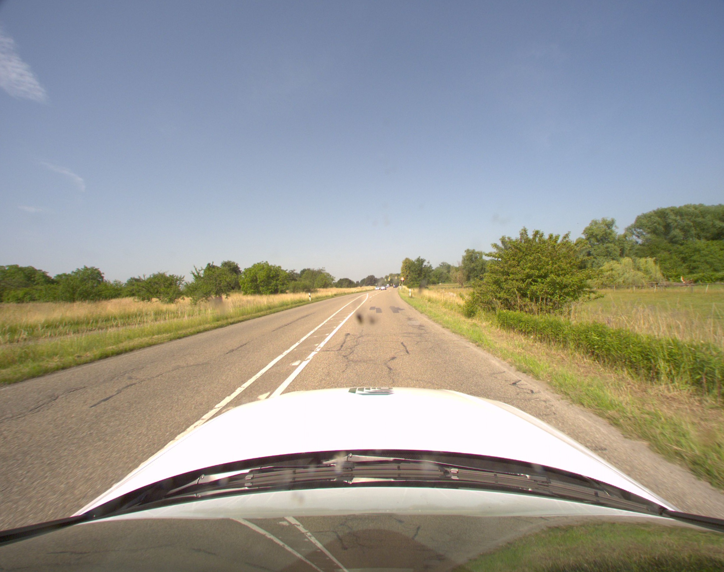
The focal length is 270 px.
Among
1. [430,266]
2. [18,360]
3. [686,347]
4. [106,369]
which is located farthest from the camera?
[430,266]

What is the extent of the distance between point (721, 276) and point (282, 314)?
7276 cm

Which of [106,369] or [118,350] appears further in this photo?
[118,350]

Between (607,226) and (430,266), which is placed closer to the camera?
(430,266)

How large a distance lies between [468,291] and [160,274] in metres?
32.6

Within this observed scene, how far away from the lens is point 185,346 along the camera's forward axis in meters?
7.33

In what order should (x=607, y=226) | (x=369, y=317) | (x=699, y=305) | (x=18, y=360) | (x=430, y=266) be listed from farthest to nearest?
(x=607, y=226) → (x=430, y=266) → (x=699, y=305) → (x=369, y=317) → (x=18, y=360)

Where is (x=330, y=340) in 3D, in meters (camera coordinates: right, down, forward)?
(-1.04, 1.57, 7.68)

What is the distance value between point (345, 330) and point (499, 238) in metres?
7.41

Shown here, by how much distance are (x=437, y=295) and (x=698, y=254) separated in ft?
322

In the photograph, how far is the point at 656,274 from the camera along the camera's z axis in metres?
52.2

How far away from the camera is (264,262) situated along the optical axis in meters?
56.3

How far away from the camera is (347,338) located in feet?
25.9

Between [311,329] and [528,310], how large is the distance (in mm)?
7757

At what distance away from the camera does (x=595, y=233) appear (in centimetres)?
7683

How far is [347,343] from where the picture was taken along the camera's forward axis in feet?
23.7

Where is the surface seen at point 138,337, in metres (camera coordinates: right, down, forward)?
(-7.15, 1.64, 8.46)

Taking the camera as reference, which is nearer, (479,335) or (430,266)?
(479,335)

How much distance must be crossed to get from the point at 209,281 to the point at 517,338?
30955mm

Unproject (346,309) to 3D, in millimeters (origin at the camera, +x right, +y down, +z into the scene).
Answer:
(-1364, 1636, 17686)

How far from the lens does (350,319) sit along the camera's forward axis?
1244 centimetres

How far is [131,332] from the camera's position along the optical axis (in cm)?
1002

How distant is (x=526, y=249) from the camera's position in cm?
1050
